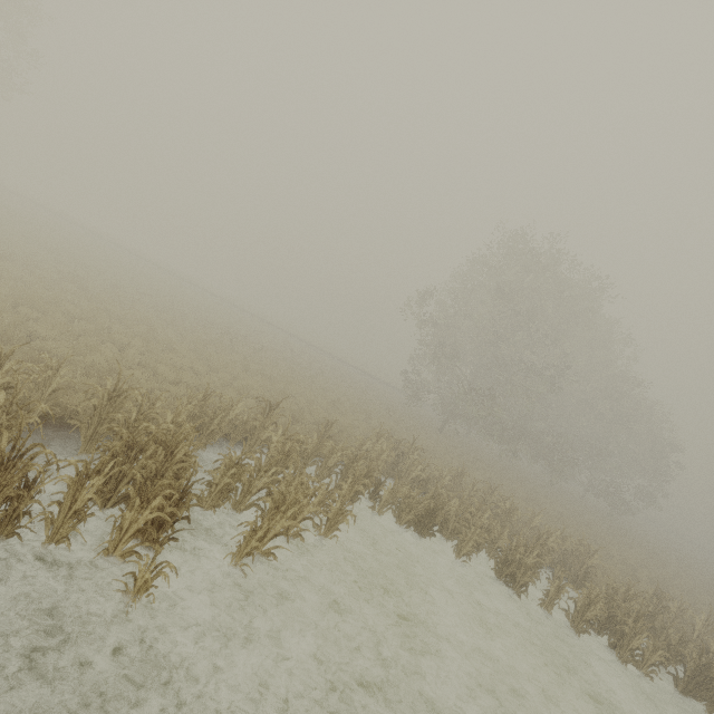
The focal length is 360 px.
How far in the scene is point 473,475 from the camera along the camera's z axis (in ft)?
70.0

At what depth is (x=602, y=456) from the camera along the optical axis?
29.7 metres

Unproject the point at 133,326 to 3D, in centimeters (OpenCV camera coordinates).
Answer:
(-963, -132, 1537)

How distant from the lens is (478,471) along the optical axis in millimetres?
23609

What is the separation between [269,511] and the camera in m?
7.13

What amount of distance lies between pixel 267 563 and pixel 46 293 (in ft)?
46.9

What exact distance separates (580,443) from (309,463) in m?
29.4

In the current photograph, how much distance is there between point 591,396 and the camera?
30.2 metres

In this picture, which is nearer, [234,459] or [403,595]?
[234,459]

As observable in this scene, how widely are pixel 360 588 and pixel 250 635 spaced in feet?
10.8

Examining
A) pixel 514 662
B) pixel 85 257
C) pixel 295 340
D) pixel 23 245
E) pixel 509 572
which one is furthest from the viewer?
pixel 295 340

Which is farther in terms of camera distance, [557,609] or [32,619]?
[557,609]

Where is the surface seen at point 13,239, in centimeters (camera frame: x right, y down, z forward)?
(-1851, -635, 1927)

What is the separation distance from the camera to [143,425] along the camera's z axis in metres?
7.05

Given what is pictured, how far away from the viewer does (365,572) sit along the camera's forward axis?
9.12 metres

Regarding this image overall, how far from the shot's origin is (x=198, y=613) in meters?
5.80

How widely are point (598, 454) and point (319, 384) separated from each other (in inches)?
1009

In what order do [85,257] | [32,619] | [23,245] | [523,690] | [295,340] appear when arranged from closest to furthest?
[32,619] → [523,690] → [23,245] → [85,257] → [295,340]

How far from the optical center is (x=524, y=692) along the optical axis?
26.3 feet

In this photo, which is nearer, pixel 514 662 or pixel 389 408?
pixel 514 662
